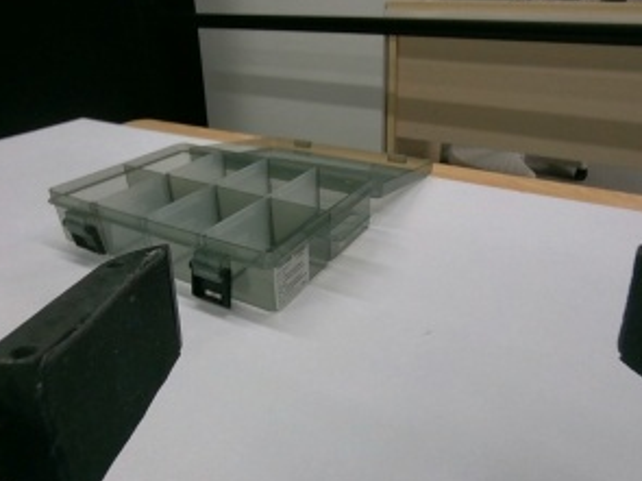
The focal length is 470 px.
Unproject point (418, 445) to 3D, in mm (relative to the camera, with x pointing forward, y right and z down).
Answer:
(191, 40, 83)

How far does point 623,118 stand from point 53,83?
137.3cm

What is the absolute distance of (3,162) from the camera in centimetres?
53.0

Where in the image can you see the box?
(225, 216)

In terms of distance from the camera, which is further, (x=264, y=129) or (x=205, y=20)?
(x=264, y=129)

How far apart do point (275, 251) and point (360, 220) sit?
0.309ft

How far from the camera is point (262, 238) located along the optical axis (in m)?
0.322

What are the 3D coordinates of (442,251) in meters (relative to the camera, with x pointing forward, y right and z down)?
(0.327, 0.086, 0.008)

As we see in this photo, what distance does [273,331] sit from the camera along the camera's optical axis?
25.9 cm

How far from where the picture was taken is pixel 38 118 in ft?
3.463

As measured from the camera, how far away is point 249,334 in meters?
0.259

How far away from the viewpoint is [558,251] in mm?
319

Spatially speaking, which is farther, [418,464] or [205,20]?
[205,20]

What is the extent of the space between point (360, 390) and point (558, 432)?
8.6 cm

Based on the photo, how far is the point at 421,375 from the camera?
225 millimetres

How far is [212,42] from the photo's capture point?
5.671 feet

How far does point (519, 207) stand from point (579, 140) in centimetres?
105.8

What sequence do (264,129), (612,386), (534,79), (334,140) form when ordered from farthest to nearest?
(264,129) > (334,140) > (534,79) > (612,386)
